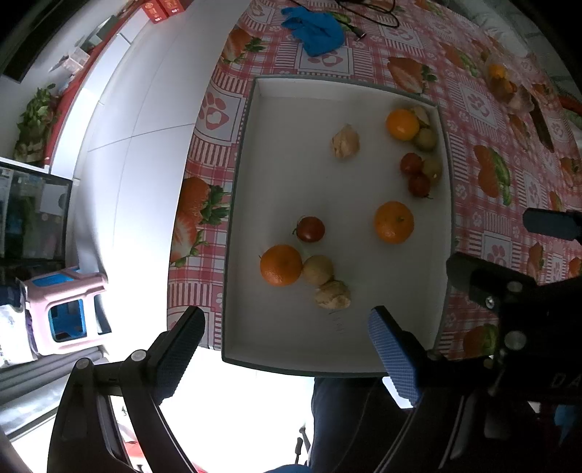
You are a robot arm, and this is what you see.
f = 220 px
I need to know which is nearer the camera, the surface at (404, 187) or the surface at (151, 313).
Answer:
The surface at (404, 187).
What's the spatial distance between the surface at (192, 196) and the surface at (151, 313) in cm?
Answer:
Around 84.8 cm.
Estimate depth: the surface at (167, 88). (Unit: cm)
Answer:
Around 80.1 cm.
